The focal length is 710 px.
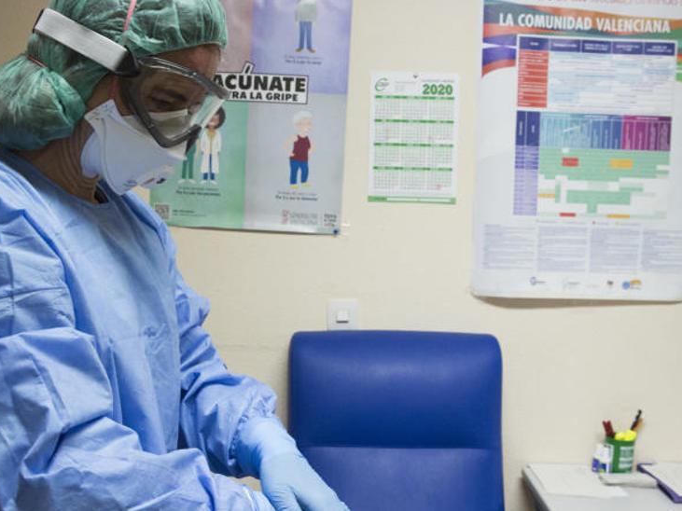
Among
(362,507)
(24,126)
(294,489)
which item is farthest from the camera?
(362,507)

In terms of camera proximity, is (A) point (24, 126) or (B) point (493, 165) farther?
(B) point (493, 165)

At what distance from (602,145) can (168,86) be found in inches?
49.3

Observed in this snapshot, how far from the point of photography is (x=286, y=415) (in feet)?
6.03

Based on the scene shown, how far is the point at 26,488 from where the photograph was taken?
676 millimetres

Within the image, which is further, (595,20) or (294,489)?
(595,20)

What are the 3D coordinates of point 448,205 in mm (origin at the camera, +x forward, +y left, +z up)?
(1804, -271, 126)

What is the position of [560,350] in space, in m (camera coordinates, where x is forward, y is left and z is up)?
(1.85, -0.57, -0.25)

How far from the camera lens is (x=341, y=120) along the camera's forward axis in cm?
177

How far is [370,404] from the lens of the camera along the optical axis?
1.68 meters

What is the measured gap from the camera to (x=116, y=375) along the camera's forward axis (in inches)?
34.1

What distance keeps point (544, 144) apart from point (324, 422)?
877 mm

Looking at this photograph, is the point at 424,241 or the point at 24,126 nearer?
the point at 24,126

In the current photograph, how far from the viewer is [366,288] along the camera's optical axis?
5.96ft

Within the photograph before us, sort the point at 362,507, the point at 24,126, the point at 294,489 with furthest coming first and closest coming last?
the point at 362,507 > the point at 294,489 > the point at 24,126

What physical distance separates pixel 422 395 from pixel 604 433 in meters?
0.55

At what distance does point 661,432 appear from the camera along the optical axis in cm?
188

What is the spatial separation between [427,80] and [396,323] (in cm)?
61

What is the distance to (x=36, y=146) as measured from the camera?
876mm

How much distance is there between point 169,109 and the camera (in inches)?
36.2

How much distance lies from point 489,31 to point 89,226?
1.21 meters

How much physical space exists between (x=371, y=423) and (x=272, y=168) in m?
0.67

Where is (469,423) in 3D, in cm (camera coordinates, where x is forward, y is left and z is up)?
(170, -31, -40)
